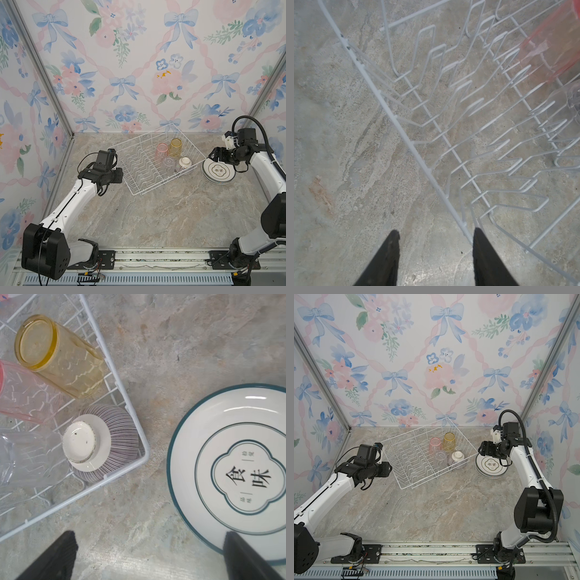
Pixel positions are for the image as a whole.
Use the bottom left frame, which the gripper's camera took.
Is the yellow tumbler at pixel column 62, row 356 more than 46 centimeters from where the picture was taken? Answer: nope
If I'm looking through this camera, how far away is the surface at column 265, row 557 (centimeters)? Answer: approximately 18.9 centimeters
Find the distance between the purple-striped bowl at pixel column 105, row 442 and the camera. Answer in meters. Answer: approximately 0.230 meters
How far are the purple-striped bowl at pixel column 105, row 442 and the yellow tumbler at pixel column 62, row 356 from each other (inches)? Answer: approximately 4.3 inches
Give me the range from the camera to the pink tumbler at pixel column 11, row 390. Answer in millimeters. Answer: approximately 252 millimeters
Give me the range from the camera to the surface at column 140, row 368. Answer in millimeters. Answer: approximately 299 millimeters
